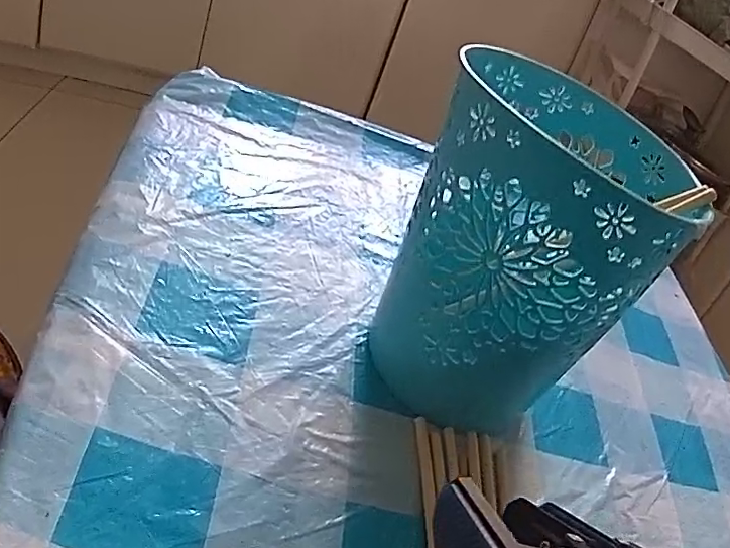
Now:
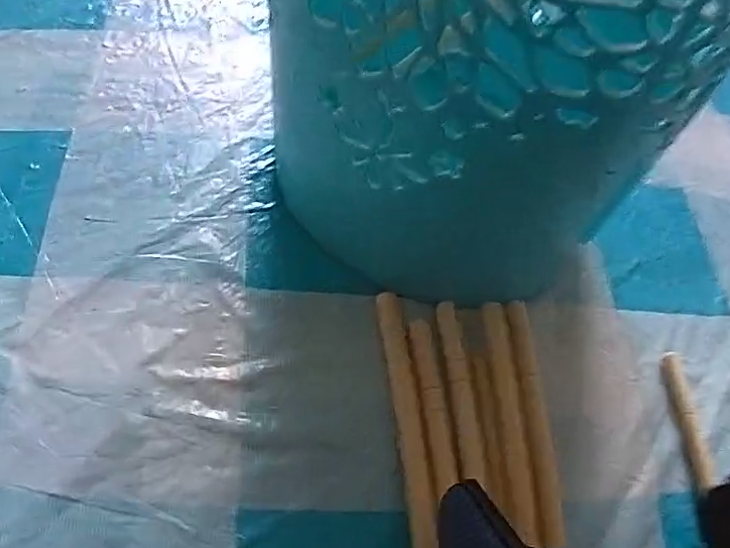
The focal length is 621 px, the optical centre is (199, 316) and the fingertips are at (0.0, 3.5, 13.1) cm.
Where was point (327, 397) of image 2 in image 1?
[388, 460]
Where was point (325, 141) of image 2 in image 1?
[410, 336]
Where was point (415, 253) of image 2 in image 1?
[439, 400]
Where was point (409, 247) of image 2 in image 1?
[437, 396]
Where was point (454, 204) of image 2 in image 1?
[466, 378]
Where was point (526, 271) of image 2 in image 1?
[493, 420]
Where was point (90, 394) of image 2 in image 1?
[276, 434]
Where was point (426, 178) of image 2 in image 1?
[458, 362]
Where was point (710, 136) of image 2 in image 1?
[620, 366]
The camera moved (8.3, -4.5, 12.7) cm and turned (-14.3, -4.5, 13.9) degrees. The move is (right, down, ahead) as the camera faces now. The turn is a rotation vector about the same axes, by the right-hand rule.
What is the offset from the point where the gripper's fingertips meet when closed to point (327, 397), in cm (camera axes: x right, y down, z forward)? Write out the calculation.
In image 1: (388, 460)
Lens distortion: small
Corrected for the turn = (388, 460) rotated by (14.3, 4.5, -13.9) degrees = (450, 250)
Parallax in y = 250 - 397 = -147 px
Pixels from centre = 250 - 316 = -66 px
Depth = (focal length * move down - pixels from centre * move ahead) / parallax = (621 * (-4.5) - (-66) * 12.7) / (-147) = (-2794.5 - (-838.2)) / (-147) = -1956.3 / (-147) = 13.3 cm
Right of the camera = (x - centre x) * depth / focal length = (327 - 199) * 13.3 / 621 = 2.7 cm
Down from the camera = (y - centre y) * depth / focal length = (397 - 316) * 13.3 / 621 = 1.7 cm
From the fingertips = (right, down, depth) - fingertips = (2.7, 1.7, 13.3) - (0.0, 3.5, 13.1) = (2.7, -1.8, 0.2) cm
Between the fingers? maybe
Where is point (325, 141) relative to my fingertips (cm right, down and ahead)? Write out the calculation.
In image 1: (410, 336)
Lens distortion: too large to triangulate
Estimated depth ~ 13.3 cm
Right of the camera ~ 2.8 cm
Down from the camera ~ -3.9 cm
From the fingertips = (right, down, depth) - fingertips = (2.8, -3.9, 13.3) - (0.0, 3.5, 13.1) = (2.8, -7.4, 0.2) cm
Between the fingers? no
